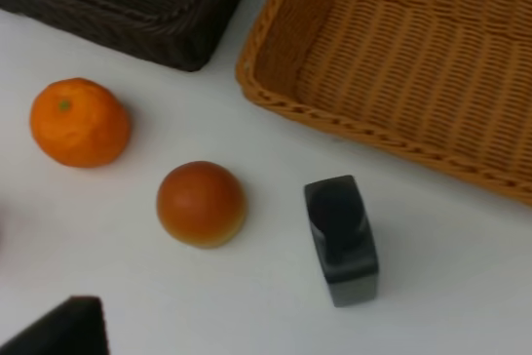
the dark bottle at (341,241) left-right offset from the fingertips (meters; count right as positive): +0.013
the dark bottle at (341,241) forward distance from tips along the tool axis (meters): 0.190
